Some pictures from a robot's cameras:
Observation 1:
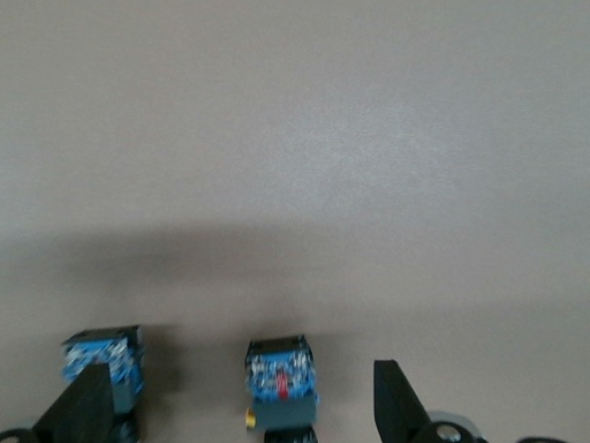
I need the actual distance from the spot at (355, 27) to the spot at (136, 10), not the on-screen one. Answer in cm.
12.5
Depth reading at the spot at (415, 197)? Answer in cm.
25.6
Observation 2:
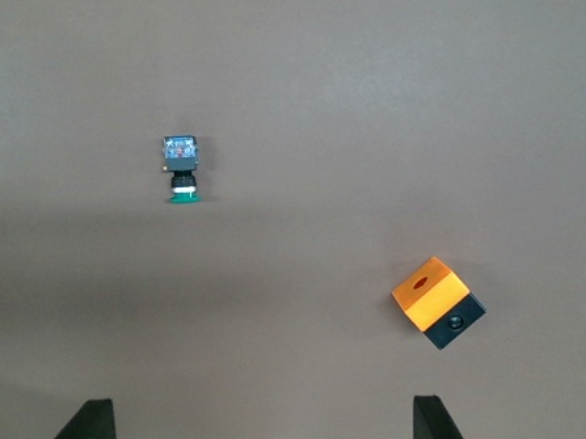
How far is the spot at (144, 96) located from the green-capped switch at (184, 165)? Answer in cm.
9.7
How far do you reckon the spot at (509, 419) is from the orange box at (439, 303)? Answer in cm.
24.2
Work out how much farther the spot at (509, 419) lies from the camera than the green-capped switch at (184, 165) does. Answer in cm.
8.9
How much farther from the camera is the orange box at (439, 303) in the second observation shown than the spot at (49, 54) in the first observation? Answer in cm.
32.9
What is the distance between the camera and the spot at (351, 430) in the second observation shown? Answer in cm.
67.9
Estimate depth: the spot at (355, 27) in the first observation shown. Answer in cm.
25.0
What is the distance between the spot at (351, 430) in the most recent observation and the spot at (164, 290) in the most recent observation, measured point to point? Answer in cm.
31.2
